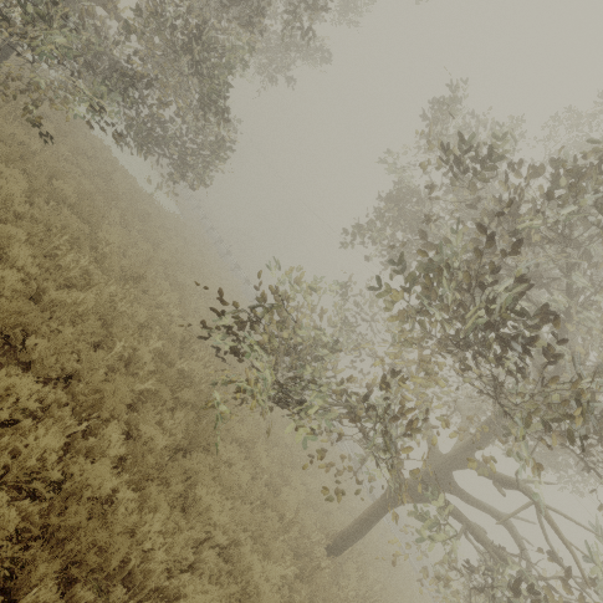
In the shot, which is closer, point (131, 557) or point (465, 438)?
point (131, 557)

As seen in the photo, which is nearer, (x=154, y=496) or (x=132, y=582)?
(x=132, y=582)

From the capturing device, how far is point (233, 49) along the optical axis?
8.66 metres

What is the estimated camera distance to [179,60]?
911 cm

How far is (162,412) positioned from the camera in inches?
276

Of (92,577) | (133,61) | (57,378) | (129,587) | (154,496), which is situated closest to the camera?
(92,577)

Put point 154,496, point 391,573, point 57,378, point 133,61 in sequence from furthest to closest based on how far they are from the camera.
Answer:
point 391,573, point 133,61, point 57,378, point 154,496

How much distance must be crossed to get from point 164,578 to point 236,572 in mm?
1676

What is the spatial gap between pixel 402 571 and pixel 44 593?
15.7 meters

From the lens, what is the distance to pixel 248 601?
5295 millimetres

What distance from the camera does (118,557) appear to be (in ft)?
12.0

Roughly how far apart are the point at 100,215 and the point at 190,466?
7.91 m

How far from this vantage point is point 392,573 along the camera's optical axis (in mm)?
13080

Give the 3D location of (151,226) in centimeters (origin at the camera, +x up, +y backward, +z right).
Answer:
(298, -1582, -613)

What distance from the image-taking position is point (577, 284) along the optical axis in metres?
6.62

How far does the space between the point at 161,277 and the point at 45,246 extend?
576 centimetres

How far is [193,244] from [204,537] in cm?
1810

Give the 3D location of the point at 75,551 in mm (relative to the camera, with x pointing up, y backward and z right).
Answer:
(-2444, -3584, -2220)

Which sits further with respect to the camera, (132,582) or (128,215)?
(128,215)

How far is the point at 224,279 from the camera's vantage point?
2507 centimetres

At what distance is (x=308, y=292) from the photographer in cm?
816

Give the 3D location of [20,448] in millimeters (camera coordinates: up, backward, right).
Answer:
(-1524, -3828, -2926)

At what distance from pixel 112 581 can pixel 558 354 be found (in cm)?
529
